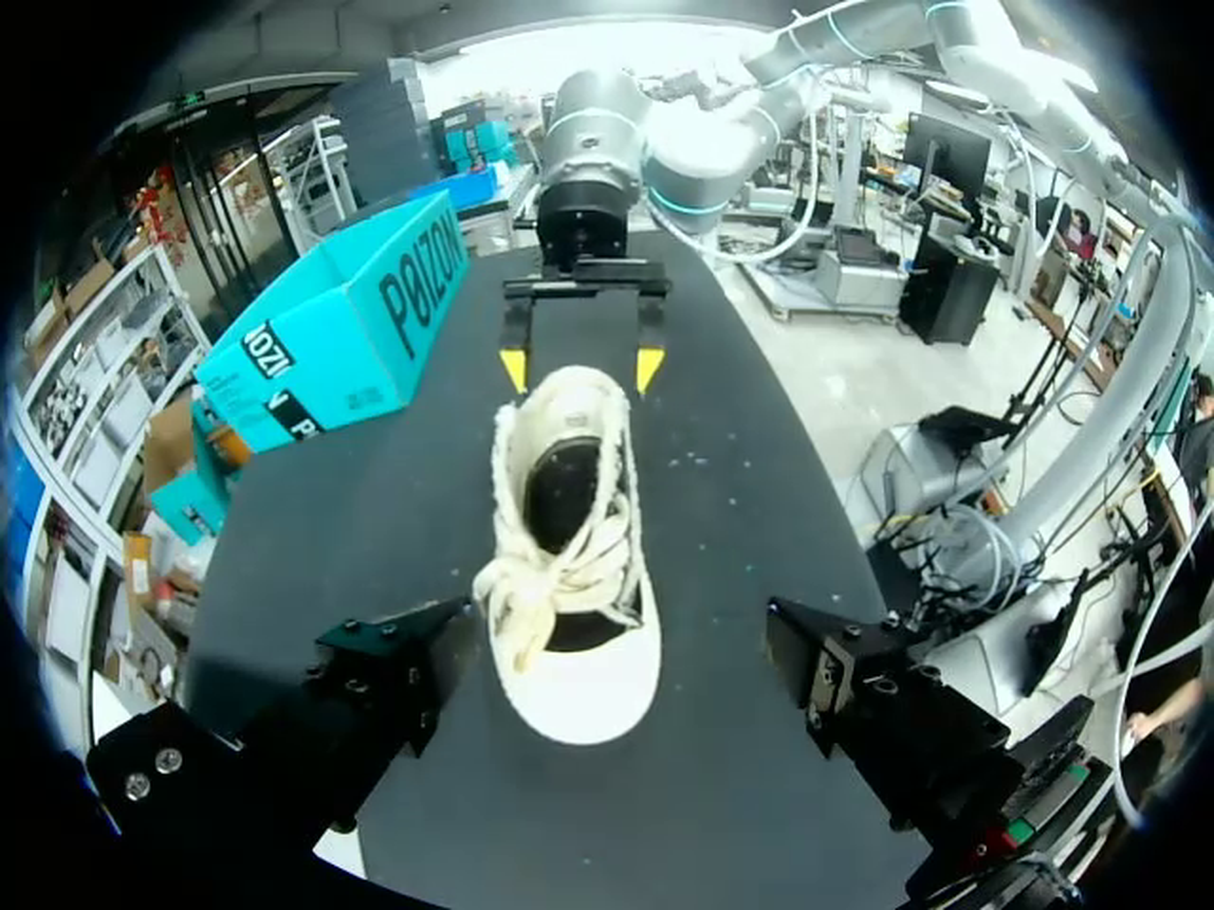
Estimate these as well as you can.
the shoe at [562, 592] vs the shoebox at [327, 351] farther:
The shoebox.
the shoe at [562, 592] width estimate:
7.8 centimetres.
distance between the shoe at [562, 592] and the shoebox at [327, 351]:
34.0 centimetres.
